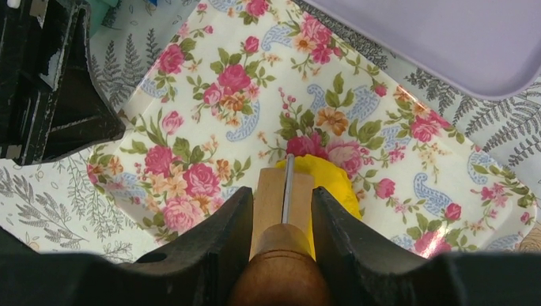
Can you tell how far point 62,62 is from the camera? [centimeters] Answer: about 18.4 centimeters
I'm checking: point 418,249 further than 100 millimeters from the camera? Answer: yes
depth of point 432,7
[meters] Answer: about 0.252 meters
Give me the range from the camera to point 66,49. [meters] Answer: about 0.183 meters
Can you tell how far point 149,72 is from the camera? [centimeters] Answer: about 27.4 centimeters
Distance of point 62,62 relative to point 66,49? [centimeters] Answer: about 0.7 centimeters
